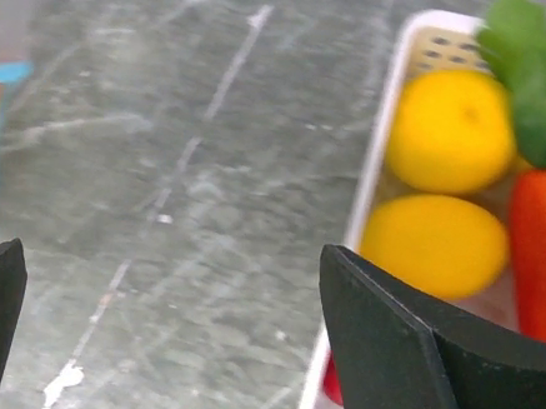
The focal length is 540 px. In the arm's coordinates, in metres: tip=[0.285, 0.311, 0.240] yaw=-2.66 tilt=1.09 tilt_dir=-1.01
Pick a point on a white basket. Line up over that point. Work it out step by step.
White basket: pixel (435, 40)
Going straight down, the gripper lands at: (239, 286)
Error right in the image ≈ 0.122 m
Error up in the image ≈ 0.136 m
Image right, in the arm's axes = (cos(yaw), sin(yaw)) = (cos(-2.66), sin(-2.66)) = (-0.886, -0.463)
Image up, in the arm's axes = (-sin(yaw), cos(yaw)) = (0.463, -0.886)
Move = error right * image right + error up * image up = 0.122 * (-0.886, -0.463) + 0.136 * (0.463, -0.886) = (-0.045, -0.177) m
New position = tip + move = (0.285, 0.311) + (-0.045, -0.177) = (0.240, 0.134) m
Distance to move = sqrt((-0.045)^2 + (-0.177)^2) = 0.183 m
Lined up to begin with (within 0.02 m)? 0.183 >= 0.02, so no
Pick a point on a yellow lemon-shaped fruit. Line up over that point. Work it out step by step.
Yellow lemon-shaped fruit: pixel (450, 149)
Going straight down, the gripper lands at: (239, 286)
Error right in the image ≈ 0.125 m
Error up in the image ≈ 0.071 m
Image right, in the arm's axes = (cos(yaw), sin(yaw)) = (cos(-2.66), sin(-2.66)) = (-0.886, -0.463)
Image up, in the arm's axes = (-sin(yaw), cos(yaw)) = (0.463, -0.886)
Move = error right * image right + error up * image up = 0.125 * (-0.886, -0.463) + 0.071 * (0.463, -0.886) = (-0.078, -0.121) m
New position = tip + move = (0.285, 0.311) + (-0.078, -0.121) = (0.207, 0.190) m
Distance to move = sqrt((-0.078)^2 + (-0.121)^2) = 0.144 m
Lined up to begin with (within 0.02 m)? 0.144 >= 0.02, so no
